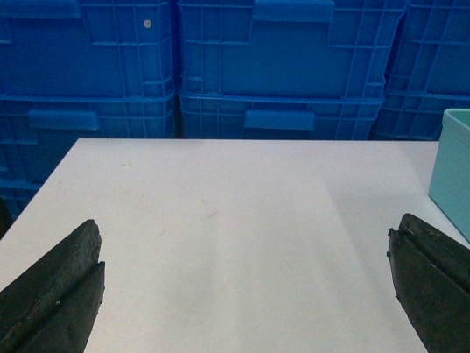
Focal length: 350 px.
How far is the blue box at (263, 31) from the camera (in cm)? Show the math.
Physical size ≈ 29.6 cm
Opposite edges: (181, 30), (394, 34)
Size in the image = √((394 − 181)² + (34 − 30)²) = 213 px
Depth = focal length × physical size / size in the image = 350 × 29.6 / 213 = 48.6 cm
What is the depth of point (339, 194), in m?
0.421
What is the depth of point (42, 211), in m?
0.389
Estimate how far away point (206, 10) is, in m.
0.474
